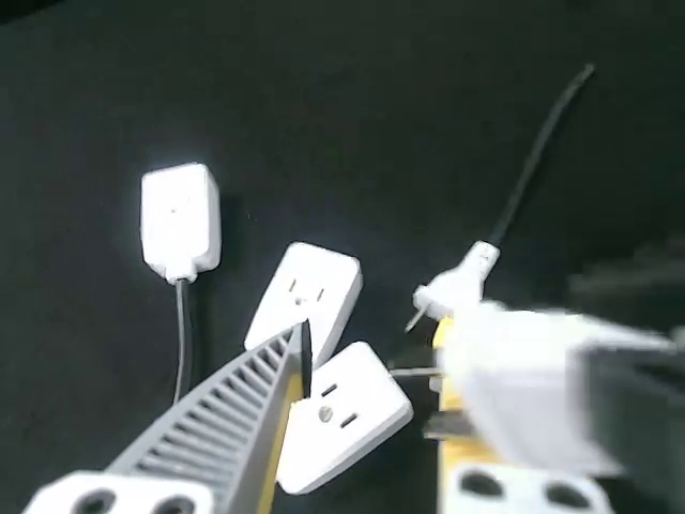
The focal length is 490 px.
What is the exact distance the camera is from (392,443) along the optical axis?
7.01 inches

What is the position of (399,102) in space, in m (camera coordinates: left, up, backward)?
(-0.038, 0.082, -0.268)

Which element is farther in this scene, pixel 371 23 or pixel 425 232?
pixel 371 23

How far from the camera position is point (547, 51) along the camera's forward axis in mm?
275

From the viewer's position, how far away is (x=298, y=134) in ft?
0.87

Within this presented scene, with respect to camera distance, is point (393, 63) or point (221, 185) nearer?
point (221, 185)

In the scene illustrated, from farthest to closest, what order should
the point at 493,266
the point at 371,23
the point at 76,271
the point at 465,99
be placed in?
the point at 371,23
the point at 465,99
the point at 76,271
the point at 493,266

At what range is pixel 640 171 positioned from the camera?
0.23 meters

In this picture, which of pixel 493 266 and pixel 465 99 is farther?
pixel 465 99

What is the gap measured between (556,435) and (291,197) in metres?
0.19

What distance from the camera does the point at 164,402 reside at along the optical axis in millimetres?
195

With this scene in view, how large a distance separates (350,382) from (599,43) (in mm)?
242

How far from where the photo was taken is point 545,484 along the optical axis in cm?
7.1

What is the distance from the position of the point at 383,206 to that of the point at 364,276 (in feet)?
0.13

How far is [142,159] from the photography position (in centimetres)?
26.7

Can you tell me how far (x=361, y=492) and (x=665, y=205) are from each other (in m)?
0.18

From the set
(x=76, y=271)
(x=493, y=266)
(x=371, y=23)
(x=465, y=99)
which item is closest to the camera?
(x=493, y=266)

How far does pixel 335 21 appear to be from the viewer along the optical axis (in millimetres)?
309

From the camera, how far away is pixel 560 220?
220mm

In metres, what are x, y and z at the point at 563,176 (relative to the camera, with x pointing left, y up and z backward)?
(-0.110, 0.035, -0.232)

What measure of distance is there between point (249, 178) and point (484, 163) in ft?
0.39

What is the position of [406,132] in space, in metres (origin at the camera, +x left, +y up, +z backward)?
(-0.040, 0.062, -0.257)

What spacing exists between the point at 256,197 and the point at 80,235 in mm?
90
